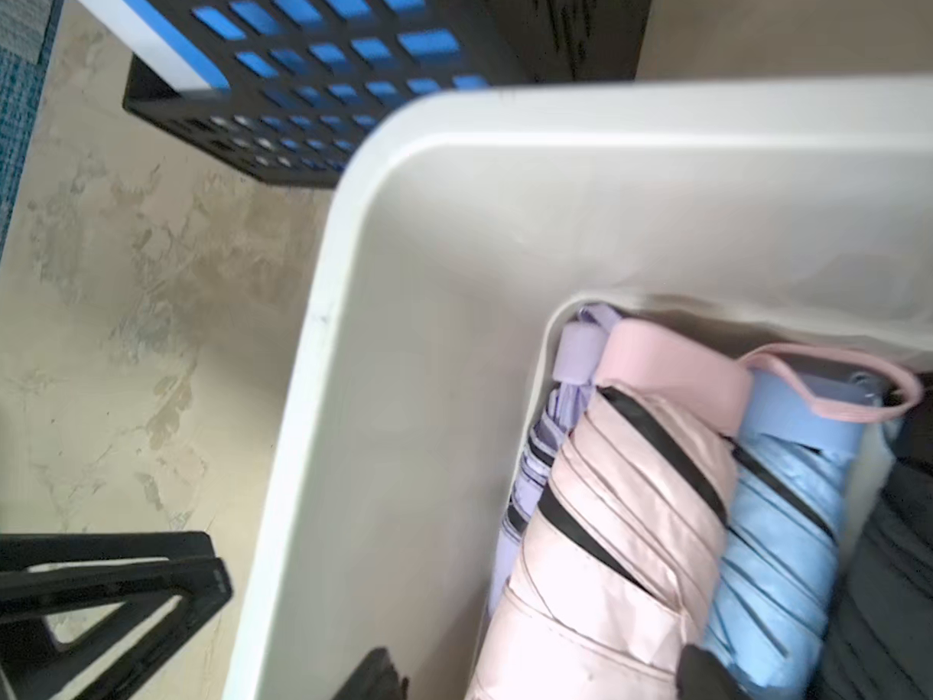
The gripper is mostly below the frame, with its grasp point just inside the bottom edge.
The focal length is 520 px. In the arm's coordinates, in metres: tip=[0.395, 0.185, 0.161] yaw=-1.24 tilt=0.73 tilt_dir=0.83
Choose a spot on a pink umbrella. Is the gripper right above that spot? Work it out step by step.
Pink umbrella: pixel (608, 571)
Spot straight below the gripper: (624, 611)
Error right in the picture ≈ -0.005 m
Error up in the picture ≈ 0.010 m
Picture right, in the arm's axes = (cos(yaw), sin(yaw)) = (cos(-1.24), sin(-1.24)) = (0.325, -0.946)
Picture up, in the arm's axes = (-sin(yaw), cos(yaw)) = (0.946, 0.325)
Move = error right * picture right + error up * picture up = -0.005 * (0.325, -0.946) + 0.010 * (0.946, 0.325) = (0.008, 0.008) m
Target = tip + move = (0.395, 0.185) + (0.008, 0.008) = (0.403, 0.193) m
Length of the move = sqrt(0.008^2 + 0.008^2) = 0.011 m
Lined up (within 0.02 m)? 0.011 < 0.02, so yes
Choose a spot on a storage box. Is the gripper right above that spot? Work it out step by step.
Storage box: pixel (369, 333)
Spot straight below the gripper: (624, 611)
Error right in the picture ≈ -0.053 m
Error up in the picture ≈ 0.069 m
Picture right, in the arm's axes = (cos(yaw), sin(yaw)) = (cos(-1.24), sin(-1.24)) = (0.325, -0.946)
Picture up, in the arm's axes = (-sin(yaw), cos(yaw)) = (0.946, 0.325)
Move = error right * picture right + error up * picture up = -0.053 * (0.325, -0.946) + 0.069 * (0.946, 0.325) = (0.048, 0.073) m
Target = tip + move = (0.395, 0.185) + (0.048, 0.073) = (0.443, 0.258) m
Length of the move = sqrt(0.048^2 + 0.073^2) = 0.087 m
Lined up (within 0.02 m)? 0.087 >= 0.02, so no
